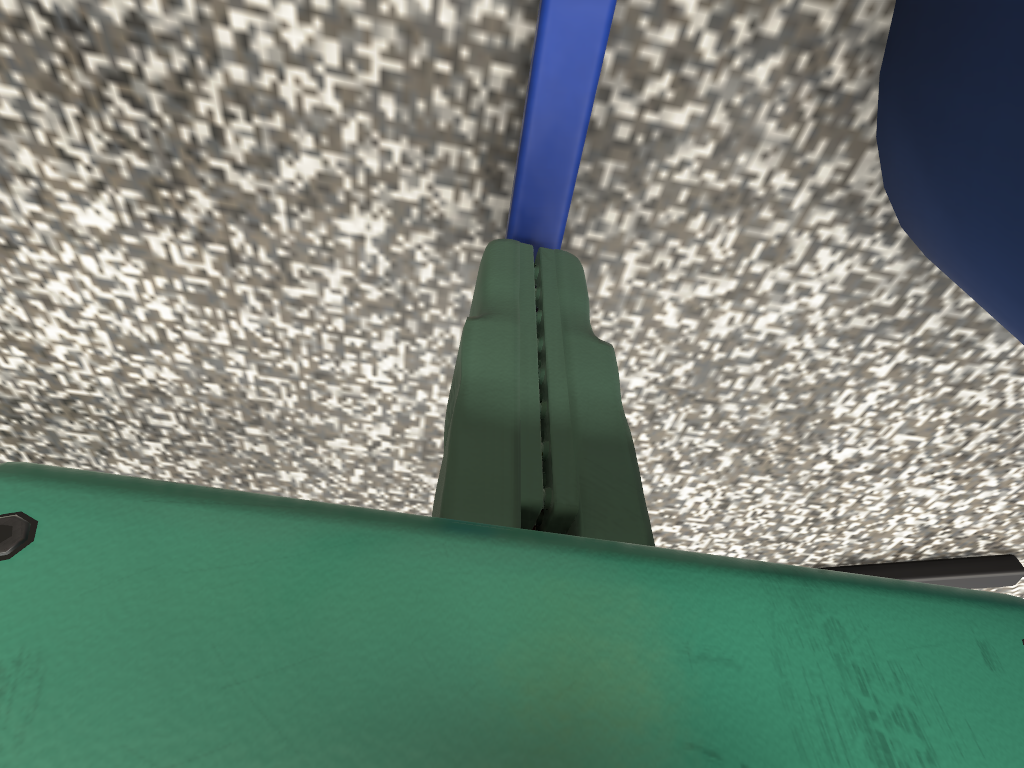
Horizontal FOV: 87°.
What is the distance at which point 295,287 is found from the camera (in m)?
0.154

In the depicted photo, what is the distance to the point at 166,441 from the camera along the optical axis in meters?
0.200

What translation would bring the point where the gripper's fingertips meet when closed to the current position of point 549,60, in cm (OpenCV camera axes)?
(0.4, -2.8, -3.6)

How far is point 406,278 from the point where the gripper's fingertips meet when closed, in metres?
0.035

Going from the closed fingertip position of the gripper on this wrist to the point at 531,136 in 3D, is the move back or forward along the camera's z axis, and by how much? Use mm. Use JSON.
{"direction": "back", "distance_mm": 26}

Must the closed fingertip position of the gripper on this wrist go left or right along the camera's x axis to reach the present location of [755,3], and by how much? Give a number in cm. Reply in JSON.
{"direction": "right", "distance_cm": 4.6}

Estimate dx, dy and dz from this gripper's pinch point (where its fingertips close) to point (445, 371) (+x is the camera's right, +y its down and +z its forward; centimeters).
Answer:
(-2.5, 3.2, 3.3)

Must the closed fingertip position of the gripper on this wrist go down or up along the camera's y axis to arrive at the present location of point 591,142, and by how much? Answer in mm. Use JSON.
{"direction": "up", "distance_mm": 20}

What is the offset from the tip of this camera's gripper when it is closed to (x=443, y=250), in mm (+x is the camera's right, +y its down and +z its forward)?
(-22, 0, 3)

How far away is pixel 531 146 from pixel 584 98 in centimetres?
1.4

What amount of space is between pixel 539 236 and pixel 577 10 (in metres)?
0.046

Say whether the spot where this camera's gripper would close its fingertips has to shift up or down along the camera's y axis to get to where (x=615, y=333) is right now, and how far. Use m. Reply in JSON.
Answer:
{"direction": "down", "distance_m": 0.021}

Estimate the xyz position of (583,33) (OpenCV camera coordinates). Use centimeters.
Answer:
(1.4, -6.7, 10.2)

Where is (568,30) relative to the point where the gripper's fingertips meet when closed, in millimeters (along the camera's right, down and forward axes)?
(8, -31, -40)

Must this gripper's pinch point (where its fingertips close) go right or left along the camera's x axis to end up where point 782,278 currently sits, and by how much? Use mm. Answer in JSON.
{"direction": "right", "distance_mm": 72}

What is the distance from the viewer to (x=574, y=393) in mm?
86

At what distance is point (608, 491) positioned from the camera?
0.237ft

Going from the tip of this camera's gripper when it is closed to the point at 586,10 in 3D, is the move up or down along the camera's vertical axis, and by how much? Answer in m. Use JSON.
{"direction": "up", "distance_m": 0.033}

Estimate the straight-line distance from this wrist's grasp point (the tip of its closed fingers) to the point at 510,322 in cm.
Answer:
5.3
